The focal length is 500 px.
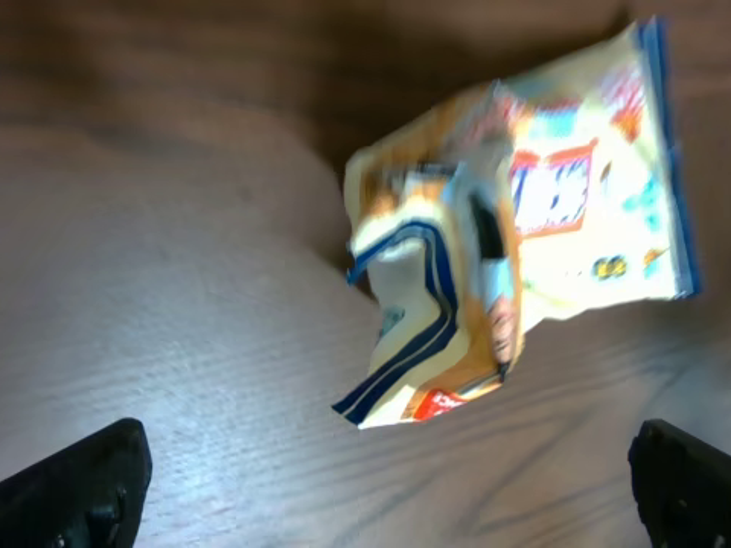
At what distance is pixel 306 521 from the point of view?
0.24 metres

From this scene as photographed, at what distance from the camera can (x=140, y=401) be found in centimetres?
19.3

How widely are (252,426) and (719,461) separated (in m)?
0.18

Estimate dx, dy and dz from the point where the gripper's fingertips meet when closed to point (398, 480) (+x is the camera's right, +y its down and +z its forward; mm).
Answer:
(14, 73, 159)

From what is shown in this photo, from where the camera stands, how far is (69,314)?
17.6 cm

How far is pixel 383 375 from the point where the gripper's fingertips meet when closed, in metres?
0.07

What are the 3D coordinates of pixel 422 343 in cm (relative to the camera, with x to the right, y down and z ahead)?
(1.9, 2.3, 16.4)

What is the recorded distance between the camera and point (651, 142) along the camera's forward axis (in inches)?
8.30

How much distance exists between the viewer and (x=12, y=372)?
17.4 cm

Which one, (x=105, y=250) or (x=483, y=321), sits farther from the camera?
(x=105, y=250)

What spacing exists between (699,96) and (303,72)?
0.760ft

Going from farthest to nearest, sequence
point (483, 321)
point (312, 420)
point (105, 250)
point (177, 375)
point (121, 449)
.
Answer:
point (312, 420), point (177, 375), point (105, 250), point (483, 321), point (121, 449)

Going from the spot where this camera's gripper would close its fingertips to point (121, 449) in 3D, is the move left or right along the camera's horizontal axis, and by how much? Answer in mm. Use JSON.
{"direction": "left", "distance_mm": 47}

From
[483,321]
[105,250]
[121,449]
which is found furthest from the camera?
[105,250]

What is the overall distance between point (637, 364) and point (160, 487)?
0.28 metres

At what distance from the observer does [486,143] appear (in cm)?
15.9

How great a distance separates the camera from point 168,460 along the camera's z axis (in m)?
0.20

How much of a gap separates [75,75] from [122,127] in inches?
0.77

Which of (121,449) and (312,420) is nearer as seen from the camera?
(121,449)

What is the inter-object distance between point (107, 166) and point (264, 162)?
53 millimetres

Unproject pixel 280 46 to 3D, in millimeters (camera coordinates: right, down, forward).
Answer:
(-31, -83, 181)

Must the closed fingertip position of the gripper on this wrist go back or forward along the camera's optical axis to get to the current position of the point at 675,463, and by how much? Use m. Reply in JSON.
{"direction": "back", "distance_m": 0.019}

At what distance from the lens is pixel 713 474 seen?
0.225 ft

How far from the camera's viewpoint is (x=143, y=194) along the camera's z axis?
175 mm

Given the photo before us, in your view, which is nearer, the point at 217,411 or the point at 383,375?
the point at 383,375

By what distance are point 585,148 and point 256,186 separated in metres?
0.13

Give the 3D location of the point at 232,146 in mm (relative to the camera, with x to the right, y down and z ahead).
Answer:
(-49, -46, 183)
